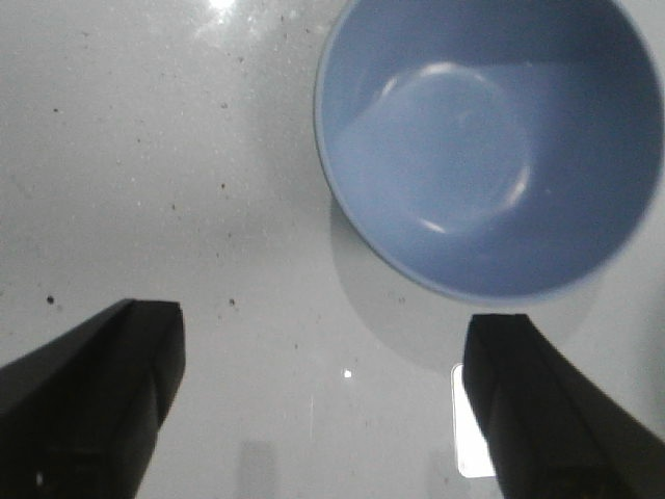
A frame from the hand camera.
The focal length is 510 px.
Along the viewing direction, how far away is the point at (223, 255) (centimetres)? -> The estimated depth of the point at (223, 255) from the camera is 23.3 cm.
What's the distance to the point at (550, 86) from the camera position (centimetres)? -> From where the picture was taken, the point at (550, 86) is about 23.1 cm away.
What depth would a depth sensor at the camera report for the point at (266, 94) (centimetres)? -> The distance between the lens and the point at (266, 94) is 24.2 cm.
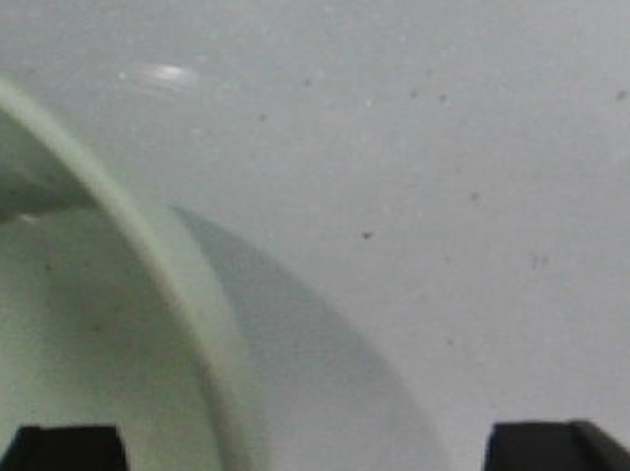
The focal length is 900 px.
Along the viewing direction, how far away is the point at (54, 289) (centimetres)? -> The estimated depth of the point at (54, 289) from the camera is 17.2 cm.
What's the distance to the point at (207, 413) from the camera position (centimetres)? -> From where the picture was taken, the point at (207, 413) is about 16.7 cm away.
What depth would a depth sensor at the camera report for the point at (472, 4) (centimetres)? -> The distance between the lens and the point at (472, 4) is 15.4 cm.
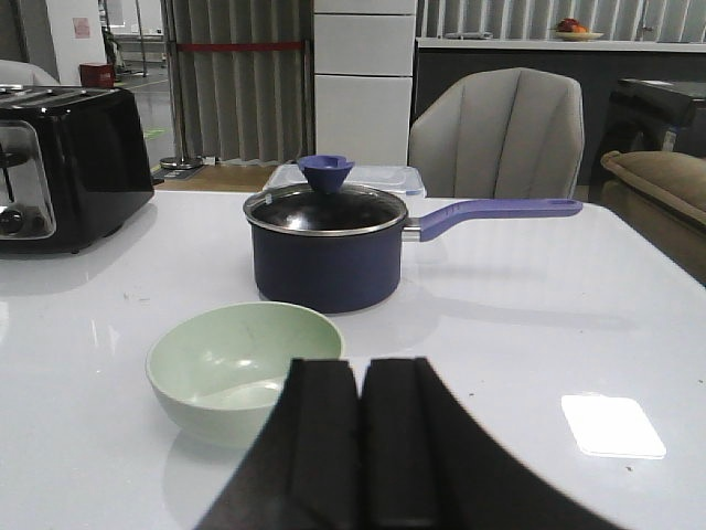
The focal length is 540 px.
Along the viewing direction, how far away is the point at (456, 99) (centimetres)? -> The estimated depth of the point at (456, 99) from the camera is 160.4 cm.
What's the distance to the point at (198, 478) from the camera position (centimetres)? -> From where the picture was taken, the point at (198, 478) is about 34.8 cm away.
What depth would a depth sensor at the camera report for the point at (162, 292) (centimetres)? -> The distance between the lens and the point at (162, 292) is 58.5 cm.
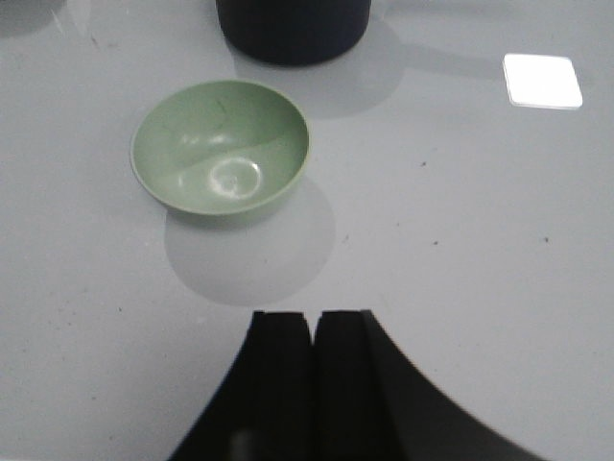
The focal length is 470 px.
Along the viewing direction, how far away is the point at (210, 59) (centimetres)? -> The estimated depth of the point at (210, 59) from the camera is 48.6 cm.
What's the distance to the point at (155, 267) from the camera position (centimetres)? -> From where the picture was taken, the point at (155, 267) is about 36.1 cm away.
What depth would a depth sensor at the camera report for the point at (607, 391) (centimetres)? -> The distance between the lens and the point at (607, 391) is 31.6 cm.
